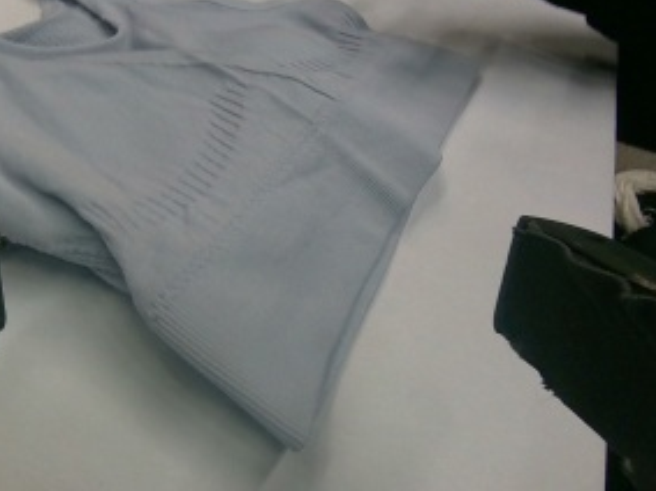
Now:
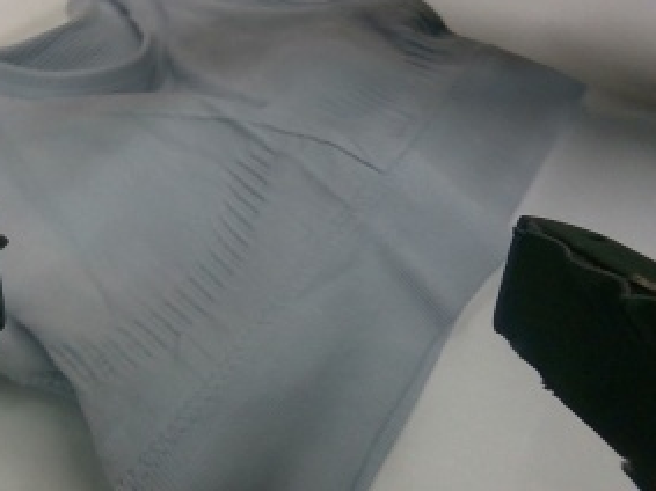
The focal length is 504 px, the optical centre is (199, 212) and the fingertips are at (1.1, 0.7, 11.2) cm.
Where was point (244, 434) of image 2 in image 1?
[250, 277]
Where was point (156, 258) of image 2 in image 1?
[157, 160]
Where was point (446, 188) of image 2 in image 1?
[387, 115]
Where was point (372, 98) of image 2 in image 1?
[317, 65]
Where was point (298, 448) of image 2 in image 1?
[295, 294]
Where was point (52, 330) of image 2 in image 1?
[79, 192]
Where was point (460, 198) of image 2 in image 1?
[399, 120]
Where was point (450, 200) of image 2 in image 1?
[392, 123]
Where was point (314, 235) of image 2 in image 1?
[286, 142]
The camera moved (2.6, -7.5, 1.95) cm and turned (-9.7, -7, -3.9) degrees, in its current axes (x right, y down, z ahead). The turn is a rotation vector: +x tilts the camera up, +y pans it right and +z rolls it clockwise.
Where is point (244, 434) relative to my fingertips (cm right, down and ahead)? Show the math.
Same point in image 1: (250, 277)
Lens distortion: small
With the camera's turn undone = (250, 277) rotated by (9.7, 7, 3.9) degrees = (311, 197)
Parallax in y = 197 − 434 = -237 px
Pixels from centre = 197 − 212 = -15 px
Depth = (focal length × move down − pixels from centre × move ahead) / parallax = (504 × (-7.5) − (-15) × 1.95) / (-237) = (-3780 − (-29.25)) / (-237) = -3750.75 / (-237) = 15.8 cm
Right of the camera = (x − centre x) × depth / focal length = (244 − 199) × 15.8 / 504 = 1.4 cm
Down from the camera = (y − centre y) × depth / focal length = (434 − 212) × 15.8 / 504 = 7.0 cm
Offset = (right, down, depth) − fingertips = (1.4, 7.0, 15.8) − (1.1, 0.7, 11.2) = (0.3, 6.3, 4.6) cm
Would closing now pinch that exact spot? no
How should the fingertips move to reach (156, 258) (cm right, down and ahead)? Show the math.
Same point in image 1: (157, 160)
Lens distortion: small
With the camera's turn undone = (157, 160) rotated by (9.7, 7, 3.9) degrees = (225, 71)
Parallax in y = 71 − 258 = -187 px
Pixels from centre = 71 − 212 = -141 px
Depth = (focal length × move down − pixels from centre × move ahead) / parallax = (504 × (-7.5) − (-141) × 1.95) / (-187) = (-3780 − (-274.95)) / (-187) = -3505.05 / (-187) = 18.7 cm
Right of the camera = (x − centre x) × depth / focal length = (156 − 199) × 18.7 / 504 = -1.6 cm
Down from the camera = (y − centre y) × depth / focal length = (258 − 212) × 18.7 / 504 = 1.7 cm
Offset = (right, down, depth) − fingertips = (-1.6, 1.7, 18.7) − (1.1, 0.7, 11.2) = (-2.7, 1.0, 7.5) cm
Would closing now pinch that exact spot? no
